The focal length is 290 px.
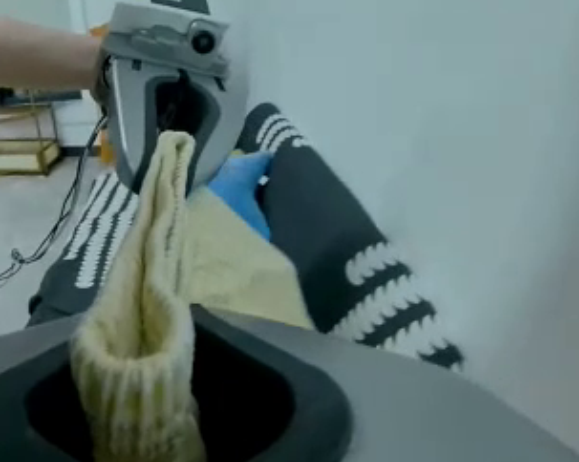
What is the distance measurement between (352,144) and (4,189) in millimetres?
1767

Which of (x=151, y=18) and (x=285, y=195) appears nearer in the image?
(x=151, y=18)

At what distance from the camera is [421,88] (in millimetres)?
368

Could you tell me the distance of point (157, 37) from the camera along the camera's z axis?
0.160 m

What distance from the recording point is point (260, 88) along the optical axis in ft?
3.795

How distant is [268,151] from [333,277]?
422 millimetres

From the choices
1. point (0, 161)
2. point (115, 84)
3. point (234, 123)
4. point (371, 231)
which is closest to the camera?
point (115, 84)

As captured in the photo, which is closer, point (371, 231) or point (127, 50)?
point (127, 50)

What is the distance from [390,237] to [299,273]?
18.9 cm

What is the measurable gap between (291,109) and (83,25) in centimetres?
142.0

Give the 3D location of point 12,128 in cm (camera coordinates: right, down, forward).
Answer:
(-163.8, -57.0, 111.7)

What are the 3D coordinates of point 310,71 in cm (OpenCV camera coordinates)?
(7.5, -38.5, 67.8)

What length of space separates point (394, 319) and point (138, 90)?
383mm

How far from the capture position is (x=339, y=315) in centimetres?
46.3

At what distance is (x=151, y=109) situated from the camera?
0.153m

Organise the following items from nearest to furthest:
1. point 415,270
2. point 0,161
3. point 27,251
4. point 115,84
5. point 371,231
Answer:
point 115,84, point 415,270, point 371,231, point 27,251, point 0,161

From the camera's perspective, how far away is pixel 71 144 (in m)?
1.400

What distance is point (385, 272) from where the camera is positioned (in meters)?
0.431

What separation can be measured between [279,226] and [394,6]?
1.576 ft

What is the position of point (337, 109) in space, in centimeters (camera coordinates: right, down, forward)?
(10.8, -23.8, 58.5)

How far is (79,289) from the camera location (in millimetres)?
546

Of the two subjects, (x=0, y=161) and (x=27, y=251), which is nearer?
(x=27, y=251)

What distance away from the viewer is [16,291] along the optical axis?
78.0 cm
